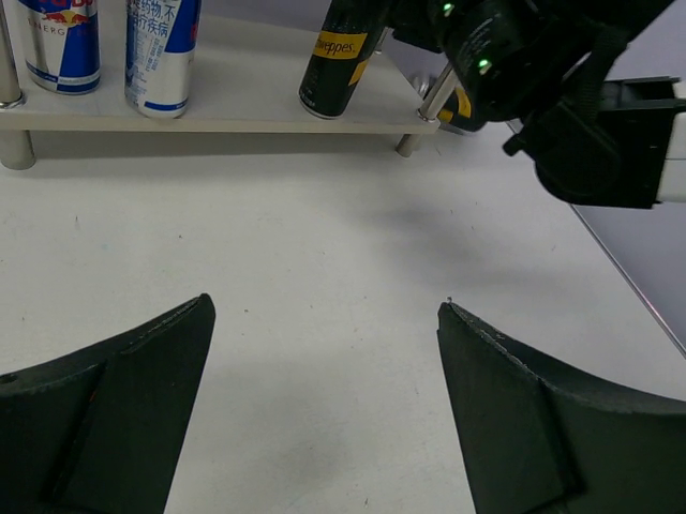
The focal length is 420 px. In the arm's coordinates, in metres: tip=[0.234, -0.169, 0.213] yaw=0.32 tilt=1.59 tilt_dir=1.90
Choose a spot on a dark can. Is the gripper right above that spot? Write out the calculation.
Dark can: at (354, 26)
Spot straight below the gripper: (218, 459)
Gap right in the image: about 0.022 m
Gap up in the image: about 0.334 m
Image right, in the arm's axes = (cos(yaw), sin(yaw)) = (cos(0.32), sin(0.32)) = (0.949, 0.315)
Image up, in the arm's axes = (-sin(yaw), cos(yaw)) = (-0.315, 0.949)
Move = gap right * image right + gap up * image up = 0.022 * (0.949, 0.315) + 0.334 * (-0.315, 0.949) = (-0.084, 0.324) m
Goal = tip + move = (0.234, -0.169) + (-0.084, 0.324) = (0.150, 0.155) m
Distance to move = sqrt((-0.084)^2 + 0.324^2) = 0.335 m
Lined up (within 0.02 m)? 0.335 >= 0.02, so no
